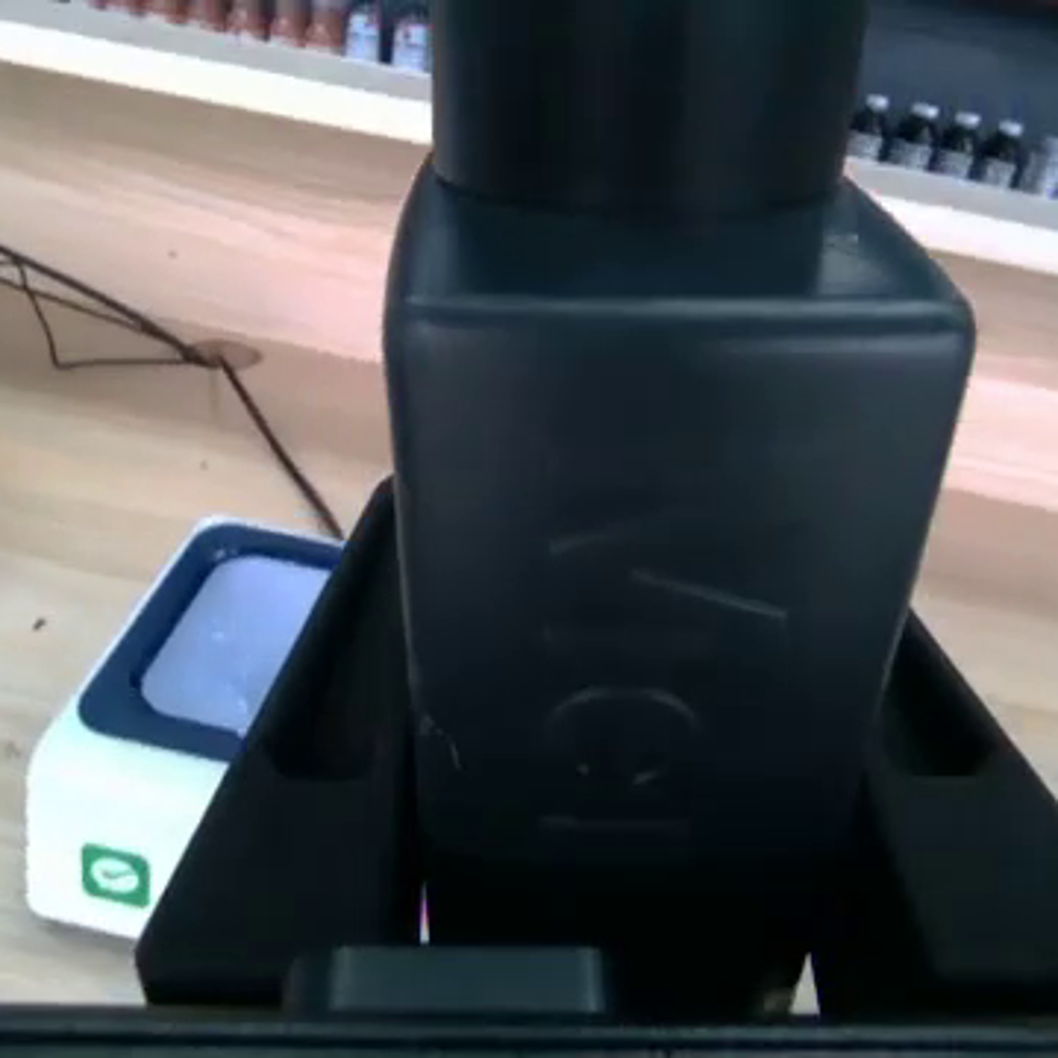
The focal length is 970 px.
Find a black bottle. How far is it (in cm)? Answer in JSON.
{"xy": [683, 327], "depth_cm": 5.5}
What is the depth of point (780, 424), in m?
0.058
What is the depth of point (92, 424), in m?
0.496
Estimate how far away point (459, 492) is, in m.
0.061
